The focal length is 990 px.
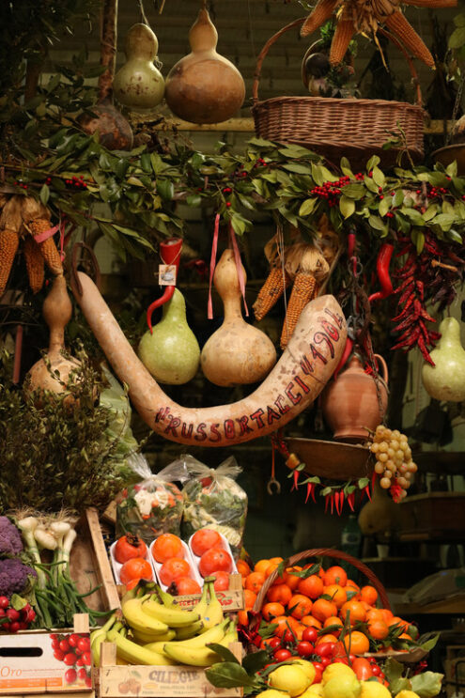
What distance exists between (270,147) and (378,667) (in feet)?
6.53

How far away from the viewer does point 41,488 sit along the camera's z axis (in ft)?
11.2

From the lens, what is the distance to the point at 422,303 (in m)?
3.91

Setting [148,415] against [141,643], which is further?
[148,415]

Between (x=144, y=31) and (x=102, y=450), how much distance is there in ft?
5.89

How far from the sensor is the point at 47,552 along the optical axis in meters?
3.39

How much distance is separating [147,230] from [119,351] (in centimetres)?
51

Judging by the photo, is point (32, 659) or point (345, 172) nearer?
point (32, 659)

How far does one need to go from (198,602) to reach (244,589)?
0.76m

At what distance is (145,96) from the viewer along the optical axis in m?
4.03

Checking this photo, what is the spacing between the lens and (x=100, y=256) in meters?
7.33

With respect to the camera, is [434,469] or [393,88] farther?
[434,469]

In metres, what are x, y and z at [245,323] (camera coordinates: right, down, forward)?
(0.05, -0.10, 3.77)

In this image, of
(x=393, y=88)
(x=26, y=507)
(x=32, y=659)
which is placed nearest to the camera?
(x=32, y=659)

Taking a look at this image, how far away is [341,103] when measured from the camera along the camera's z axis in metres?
3.81

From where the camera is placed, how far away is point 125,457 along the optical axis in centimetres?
373

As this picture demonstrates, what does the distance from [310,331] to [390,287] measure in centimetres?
41

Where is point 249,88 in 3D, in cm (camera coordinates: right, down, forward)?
(11, -169, 643)

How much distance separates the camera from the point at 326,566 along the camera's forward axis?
273 inches

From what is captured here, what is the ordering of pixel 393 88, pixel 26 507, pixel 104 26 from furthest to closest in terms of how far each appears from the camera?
pixel 393 88
pixel 104 26
pixel 26 507

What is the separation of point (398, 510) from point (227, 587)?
392 cm

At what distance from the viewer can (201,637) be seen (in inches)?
116

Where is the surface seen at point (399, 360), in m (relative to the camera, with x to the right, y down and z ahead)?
(1.21, 0.08, 7.14)
